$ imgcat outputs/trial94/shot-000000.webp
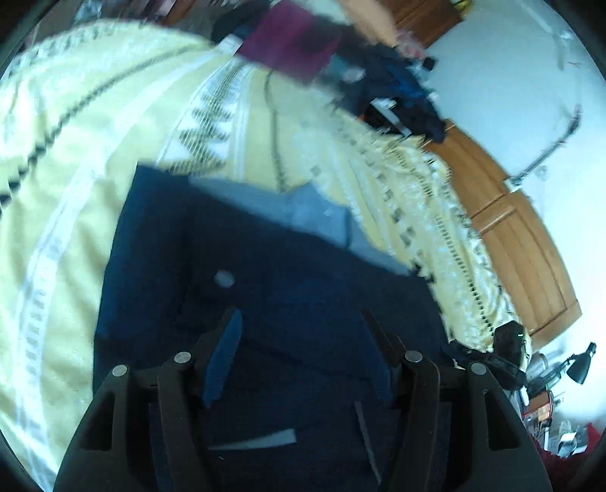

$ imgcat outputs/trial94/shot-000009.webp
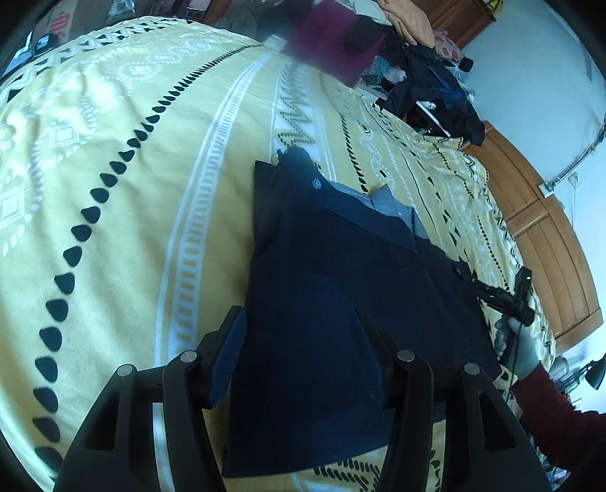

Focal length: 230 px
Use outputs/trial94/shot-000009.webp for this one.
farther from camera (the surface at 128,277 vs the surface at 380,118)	the surface at 380,118
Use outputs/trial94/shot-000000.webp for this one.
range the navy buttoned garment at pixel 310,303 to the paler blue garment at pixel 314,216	0.137 metres
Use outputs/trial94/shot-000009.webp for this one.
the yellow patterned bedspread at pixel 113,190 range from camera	0.131 metres
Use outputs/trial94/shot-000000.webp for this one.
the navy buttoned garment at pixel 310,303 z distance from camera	0.219 metres
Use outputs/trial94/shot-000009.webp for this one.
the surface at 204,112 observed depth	0.238 metres
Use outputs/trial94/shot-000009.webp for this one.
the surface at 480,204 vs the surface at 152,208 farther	the surface at 480,204
